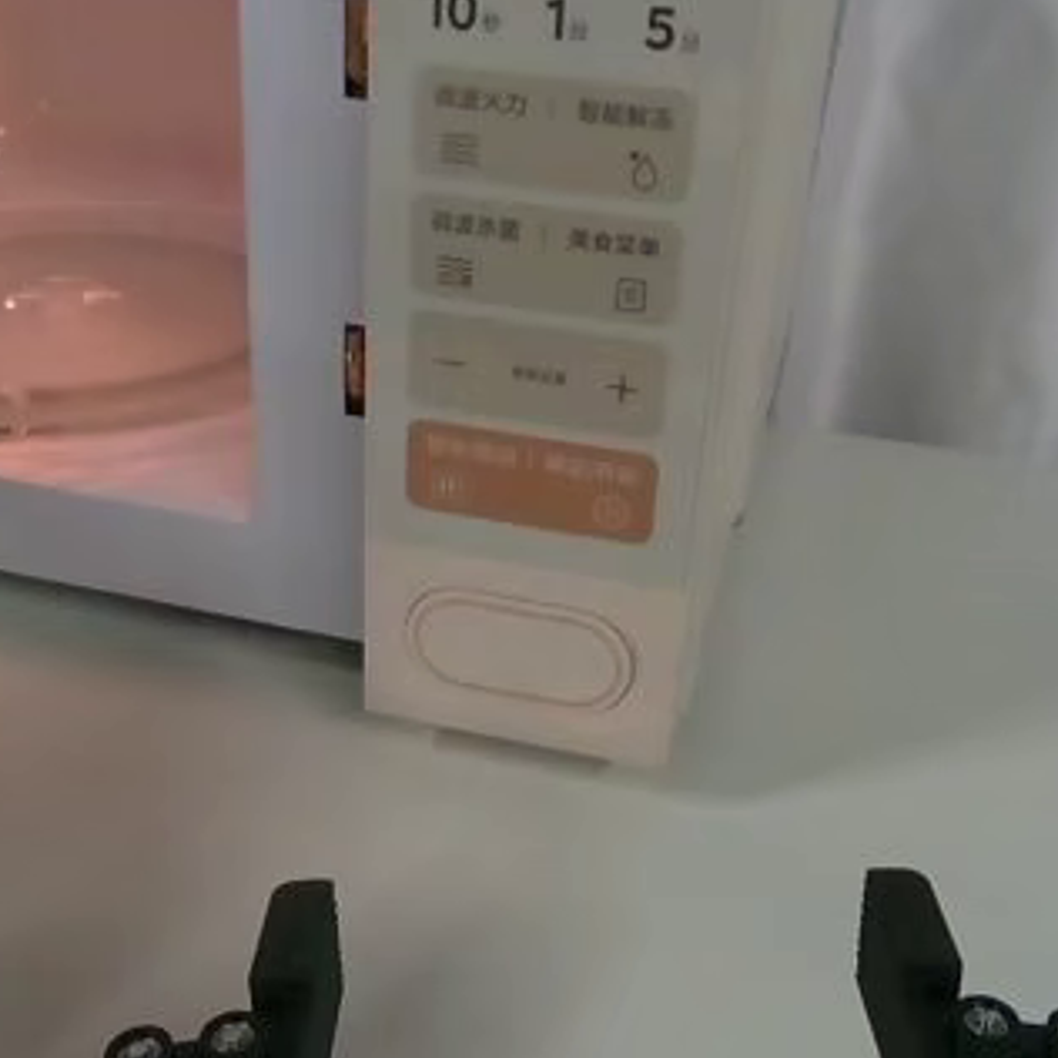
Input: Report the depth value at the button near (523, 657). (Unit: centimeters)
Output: That's 32.7 centimeters.
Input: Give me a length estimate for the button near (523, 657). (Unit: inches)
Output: About 2.3 inches.
